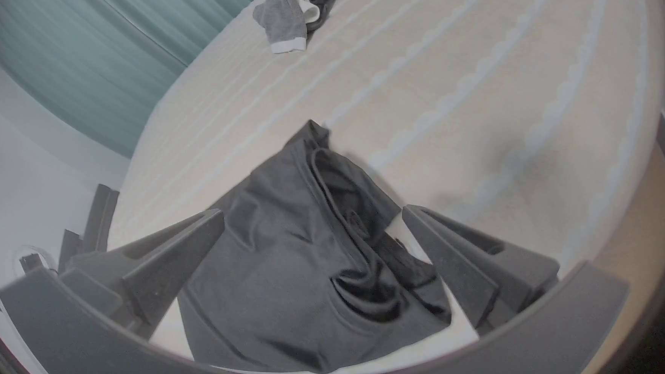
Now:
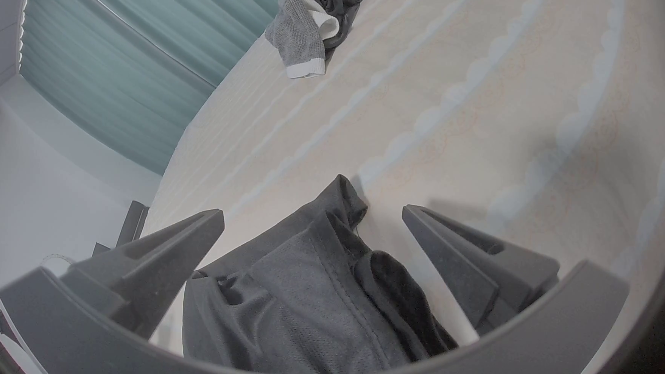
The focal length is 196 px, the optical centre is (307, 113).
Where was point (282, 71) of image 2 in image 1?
[266, 47]
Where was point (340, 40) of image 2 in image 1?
[319, 25]
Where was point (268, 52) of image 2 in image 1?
[249, 31]
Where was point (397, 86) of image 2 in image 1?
[360, 58]
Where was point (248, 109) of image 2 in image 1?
[232, 80]
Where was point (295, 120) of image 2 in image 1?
[282, 84]
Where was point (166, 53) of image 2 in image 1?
[139, 29]
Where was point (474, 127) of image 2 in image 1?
[406, 81]
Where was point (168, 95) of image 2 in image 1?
[138, 72]
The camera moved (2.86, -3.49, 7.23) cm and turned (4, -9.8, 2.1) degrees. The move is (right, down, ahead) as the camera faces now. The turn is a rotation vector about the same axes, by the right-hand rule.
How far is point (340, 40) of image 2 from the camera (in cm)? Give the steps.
Same point in image 1: (319, 25)
Lens distortion: small
Without the rotation = (319, 25) rotated by (-4, 9.8, -2.1) degrees = (349, 38)
Disparity in x = 349 - 340 = 9 px, too small to triangulate
Depth by eye ~ 29.5 cm
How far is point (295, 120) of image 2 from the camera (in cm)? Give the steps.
Same point in image 1: (282, 84)
Lens distortion: small
Without the rotation = (282, 84) rotated by (-4, 9.8, -2.1) degrees = (315, 98)
Disparity in y = 98 - 120 = -22 px
Pixels from centre = 98 - 113 = -15 px
Depth = (focal length * move down - pixels from centre * move ahead) / disparity = (196 * (-3.49) - (-15) * 7.23) / (-22) = (-684.04 - (-108.45)) / (-22) = -575.59 / (-22) = 26.2 cm
